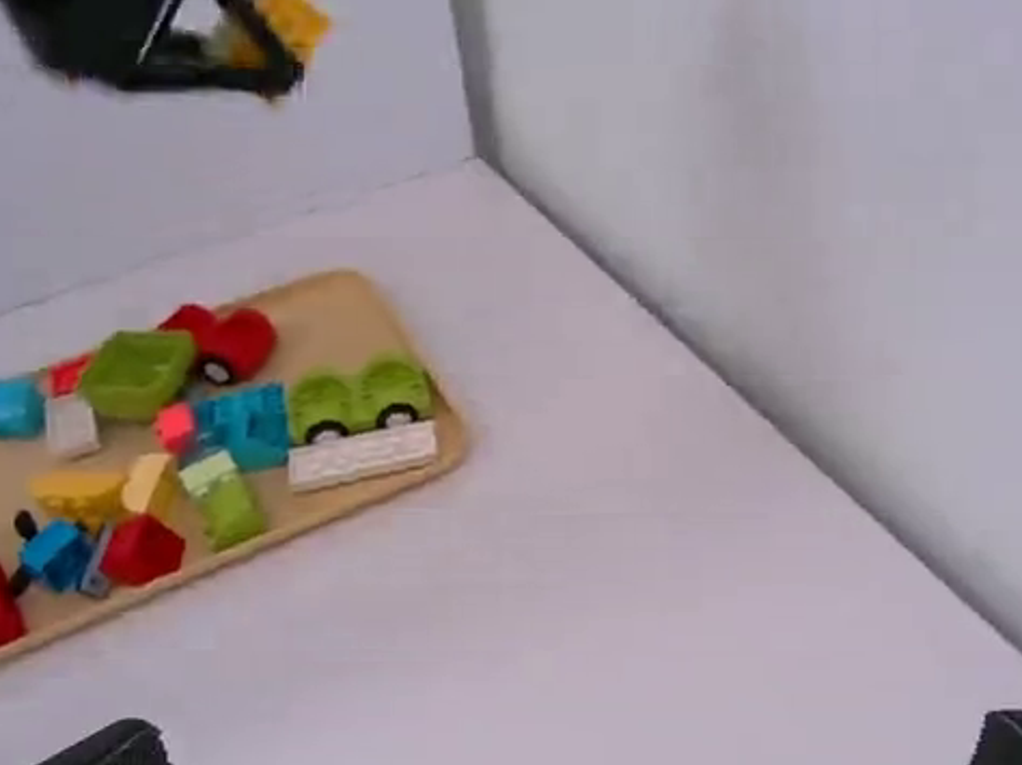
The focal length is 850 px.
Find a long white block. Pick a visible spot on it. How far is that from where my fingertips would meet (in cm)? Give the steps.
Where the fingertips would meet: at (573, 763), depth: about 9.5 cm
Long white block: at (363, 457), depth: about 54.9 cm
Ahead = object depth - fingertip depth = 54.9 - 9.5 = 45.4 cm
Right of the fingertips: about -13.3 cm
Down from the fingertips: about -3.2 cm
Distance = sqrt(ahead^2 + right^2 + down^2) = sqrt(45.4^2 + (-13.3)^2 + (-3.2)^2) = 47.4 cm
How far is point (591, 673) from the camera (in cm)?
44.8
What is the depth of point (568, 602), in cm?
48.0
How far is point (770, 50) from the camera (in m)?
0.468
